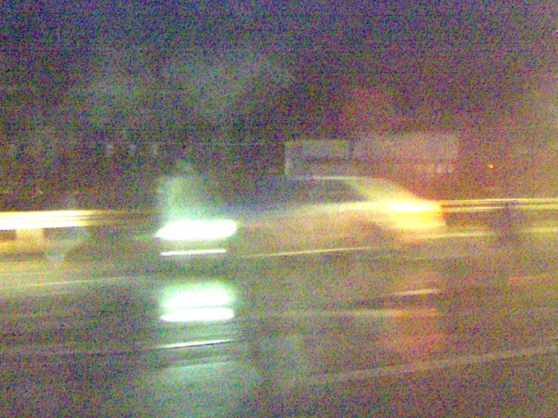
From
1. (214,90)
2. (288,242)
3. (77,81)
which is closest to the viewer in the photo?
(288,242)

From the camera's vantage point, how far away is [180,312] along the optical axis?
8730mm

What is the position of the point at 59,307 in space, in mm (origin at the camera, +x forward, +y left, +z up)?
(8979, 2377, -1029)

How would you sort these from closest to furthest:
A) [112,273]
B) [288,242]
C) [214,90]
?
[112,273] < [288,242] < [214,90]

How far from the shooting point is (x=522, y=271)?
1039 centimetres

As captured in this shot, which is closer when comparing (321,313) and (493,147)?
(321,313)

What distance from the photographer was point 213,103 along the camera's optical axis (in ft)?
56.3

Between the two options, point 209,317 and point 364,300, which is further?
point 364,300

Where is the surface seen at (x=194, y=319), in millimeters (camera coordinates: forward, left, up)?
(8251, 844, -1066)

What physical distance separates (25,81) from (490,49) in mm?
61056

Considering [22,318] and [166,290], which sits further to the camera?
[166,290]

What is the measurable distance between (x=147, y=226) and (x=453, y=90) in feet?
32.0

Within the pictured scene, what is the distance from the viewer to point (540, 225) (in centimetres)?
1020

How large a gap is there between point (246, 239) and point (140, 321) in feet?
14.7

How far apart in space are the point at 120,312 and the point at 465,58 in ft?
17.4

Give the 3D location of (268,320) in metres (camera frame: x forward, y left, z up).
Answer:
(8.21, 0.10, -1.08)

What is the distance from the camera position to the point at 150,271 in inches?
467

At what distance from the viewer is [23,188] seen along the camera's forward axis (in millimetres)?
19638

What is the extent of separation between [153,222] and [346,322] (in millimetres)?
13120

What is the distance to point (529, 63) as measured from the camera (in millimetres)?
10241

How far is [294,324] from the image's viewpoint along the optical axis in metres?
8.21

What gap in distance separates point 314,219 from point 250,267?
53.8 inches

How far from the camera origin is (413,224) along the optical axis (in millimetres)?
14192
